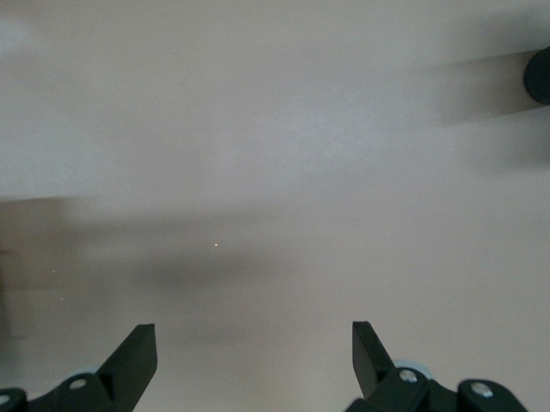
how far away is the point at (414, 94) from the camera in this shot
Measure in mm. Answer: About 575 millimetres
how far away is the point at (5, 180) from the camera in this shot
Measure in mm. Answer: About 610 millimetres
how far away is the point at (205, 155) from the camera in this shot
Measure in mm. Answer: About 597 millimetres
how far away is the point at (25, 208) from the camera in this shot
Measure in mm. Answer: About 617 millimetres
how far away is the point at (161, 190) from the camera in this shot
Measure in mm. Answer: About 607 millimetres
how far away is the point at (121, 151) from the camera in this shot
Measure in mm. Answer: About 599 millimetres
